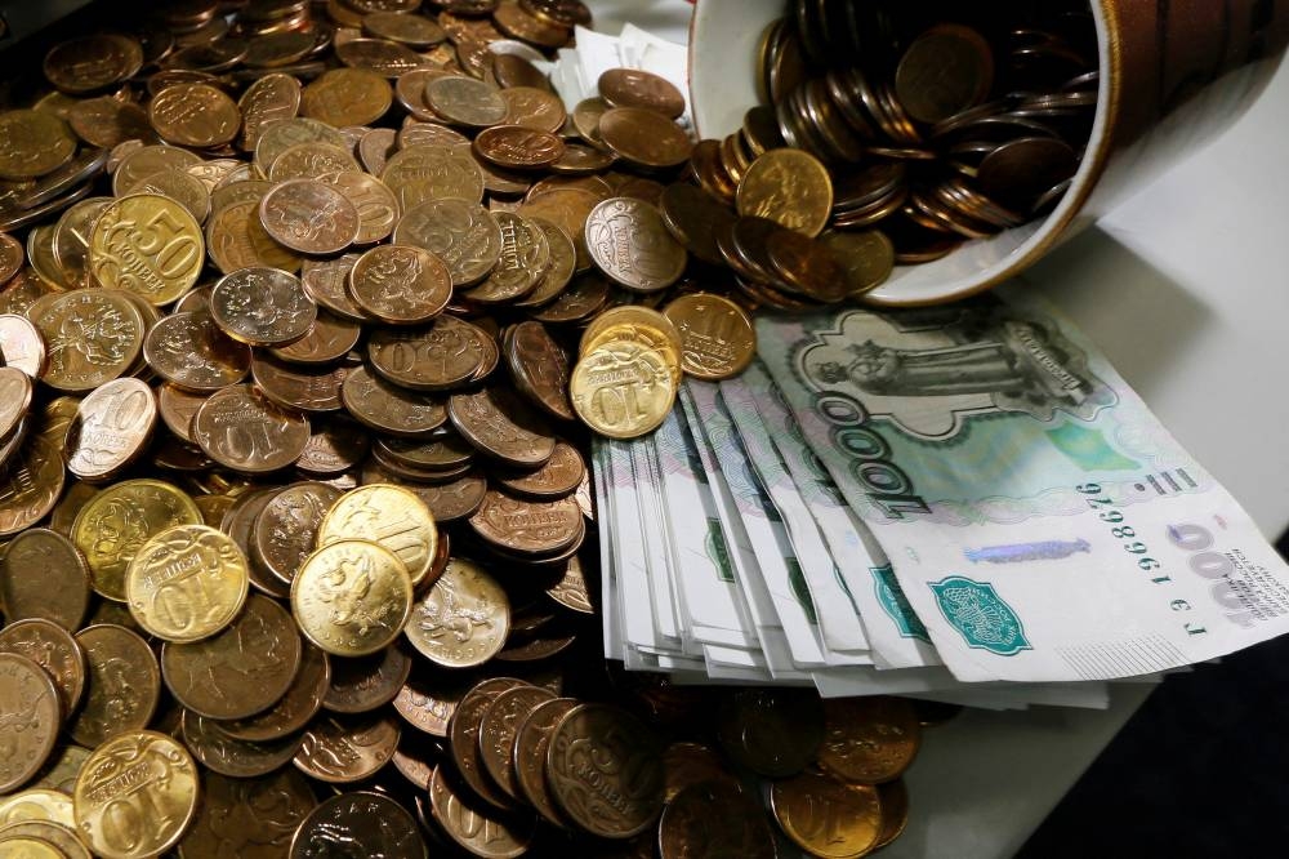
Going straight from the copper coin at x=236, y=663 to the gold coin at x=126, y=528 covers 2.9 cm.
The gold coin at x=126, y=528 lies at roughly 16.2 cm from the camera.
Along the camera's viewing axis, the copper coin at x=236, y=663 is 15.2 cm out.
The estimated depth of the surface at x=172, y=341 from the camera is 17.2 cm.
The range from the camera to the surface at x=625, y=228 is 19.2 cm.
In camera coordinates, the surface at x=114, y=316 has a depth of 17.5 cm.
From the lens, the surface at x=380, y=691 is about 15.6 cm away.
